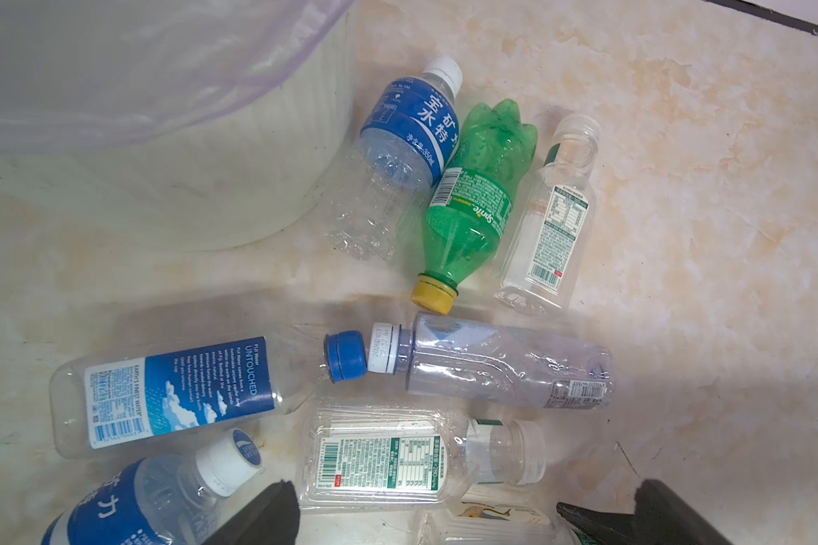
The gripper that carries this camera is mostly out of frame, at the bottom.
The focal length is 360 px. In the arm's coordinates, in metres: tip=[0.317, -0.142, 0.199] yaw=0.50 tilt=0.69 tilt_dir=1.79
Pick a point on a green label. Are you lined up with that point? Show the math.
Green label: at (387, 456)
Going straight down, the gripper lands at: (411, 431)
Gap right in the picture ≈ -0.014 m
Gap up in the picture ≈ -0.013 m
Picture right, in the arm's axes = (cos(yaw), sin(yaw)) = (cos(0.50), sin(0.50)) = (0.878, 0.479)
Picture up, in the arm's axes = (-sin(yaw), cos(yaw)) = (-0.479, 0.878)
Move = gap right × picture right + gap up × picture up = -0.014 × (0.878, 0.479) + (-0.013) × (-0.479, 0.878) = (-0.006, -0.018) m
New position = tip + move = (0.317, -0.142) + (-0.006, -0.018) = (0.311, -0.160) m
Length of the move = √((-0.006)² + (-0.018)²) = 0.019 m
Lined up (within 0.02 m)? 0.019 < 0.02, so yes
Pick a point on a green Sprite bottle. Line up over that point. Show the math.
Green Sprite bottle: at (472, 198)
Going straight down, the gripper lands at: (411, 431)
Gap right in the picture ≈ 0.039 m
Gap up in the picture ≈ 0.144 m
Picture right, in the arm's axes = (cos(yaw), sin(yaw)) = (cos(0.50), sin(0.50)) = (0.878, 0.479)
Picture up, in the arm's axes = (-sin(yaw), cos(yaw)) = (-0.479, 0.878)
Move = gap right × picture right + gap up × picture up = 0.039 × (0.878, 0.479) + 0.144 × (-0.479, 0.878) = (-0.035, 0.145) m
New position = tip + move = (0.317, -0.142) + (-0.035, 0.145) = (0.282, 0.003) m
Length of the move = √((-0.035)² + 0.145²) = 0.149 m
Lined up already (within 0.02 m)? 0.149 ≥ 0.02, so no
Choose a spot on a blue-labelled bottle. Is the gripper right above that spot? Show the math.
Blue-labelled bottle: at (410, 132)
Going straight down, the gripper lands at: (411, 431)
Gap right in the picture ≈ -0.005 m
Gap up in the picture ≈ 0.183 m
Picture right, in the arm's axes = (cos(yaw), sin(yaw)) = (cos(0.50), sin(0.50)) = (0.878, 0.479)
Picture up, in the arm's axes = (-sin(yaw), cos(yaw)) = (-0.479, 0.878)
Move = gap right × picture right + gap up × picture up = -0.005 × (0.878, 0.479) + 0.183 × (-0.479, 0.878) = (-0.092, 0.158) m
New position = tip + move = (0.317, -0.142) + (-0.092, 0.158) = (0.225, 0.016) m
Length of the move = √((-0.092)² + 0.158²) = 0.183 m
Lined up (within 0.02 m)? 0.183 ≥ 0.02, so no
